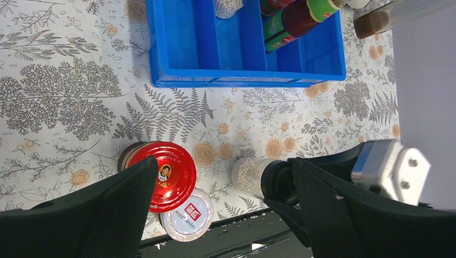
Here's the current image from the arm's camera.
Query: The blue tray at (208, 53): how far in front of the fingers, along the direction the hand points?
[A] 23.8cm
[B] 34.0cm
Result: A
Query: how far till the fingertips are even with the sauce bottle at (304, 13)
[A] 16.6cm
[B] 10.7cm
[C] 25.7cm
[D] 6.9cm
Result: C
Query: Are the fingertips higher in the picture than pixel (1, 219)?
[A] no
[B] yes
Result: B
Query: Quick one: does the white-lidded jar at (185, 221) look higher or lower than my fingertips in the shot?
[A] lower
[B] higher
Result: A
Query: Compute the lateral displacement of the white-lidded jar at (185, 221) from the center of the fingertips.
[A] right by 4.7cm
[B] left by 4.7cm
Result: B
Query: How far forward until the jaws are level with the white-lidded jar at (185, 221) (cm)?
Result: 0.8cm
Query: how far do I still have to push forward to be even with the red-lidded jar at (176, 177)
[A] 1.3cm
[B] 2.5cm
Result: B
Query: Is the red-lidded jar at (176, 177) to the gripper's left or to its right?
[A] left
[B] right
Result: A
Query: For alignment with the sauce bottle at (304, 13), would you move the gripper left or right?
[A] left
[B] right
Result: B
